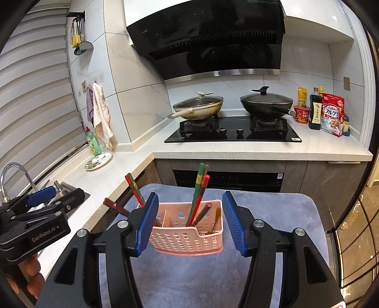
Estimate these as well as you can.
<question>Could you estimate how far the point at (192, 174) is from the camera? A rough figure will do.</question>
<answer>About 80 cm</answer>
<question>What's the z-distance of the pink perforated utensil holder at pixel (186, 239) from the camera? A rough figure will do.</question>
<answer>About 28 cm</answer>
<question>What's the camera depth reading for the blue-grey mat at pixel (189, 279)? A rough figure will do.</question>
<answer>About 27 cm</answer>
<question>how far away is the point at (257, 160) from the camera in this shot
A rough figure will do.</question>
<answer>About 62 cm</answer>
